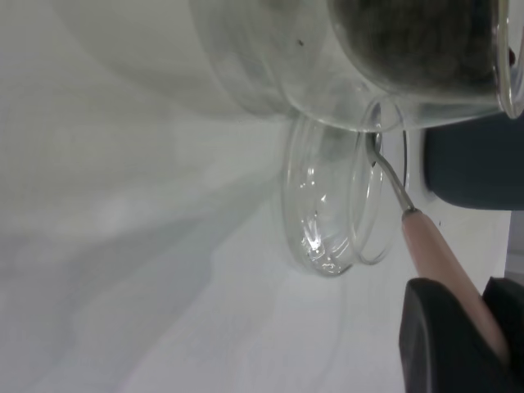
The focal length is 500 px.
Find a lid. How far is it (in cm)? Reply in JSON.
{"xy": [342, 214], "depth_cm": 25.6}
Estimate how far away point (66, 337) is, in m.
0.12
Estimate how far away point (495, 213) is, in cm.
71.0
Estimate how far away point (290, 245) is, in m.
0.21
